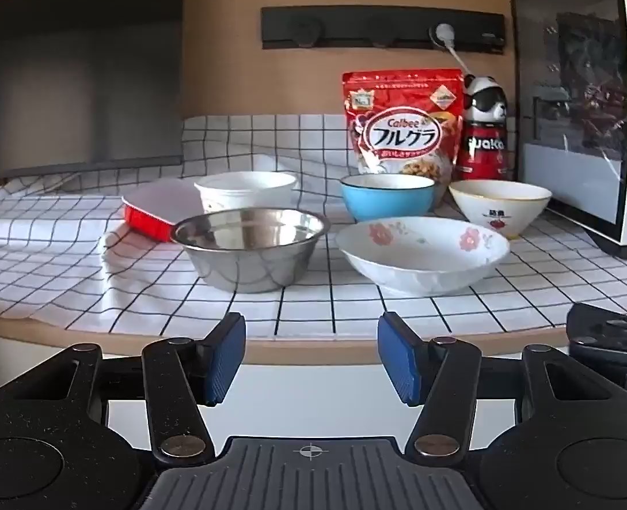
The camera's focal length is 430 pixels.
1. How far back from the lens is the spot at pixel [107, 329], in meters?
~0.346m
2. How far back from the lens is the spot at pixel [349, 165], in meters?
~0.848m
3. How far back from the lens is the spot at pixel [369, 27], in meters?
~0.756m
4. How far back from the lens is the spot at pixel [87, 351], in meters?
~0.087m
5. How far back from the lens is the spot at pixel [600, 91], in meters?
~0.460m
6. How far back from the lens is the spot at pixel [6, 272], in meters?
~0.473m
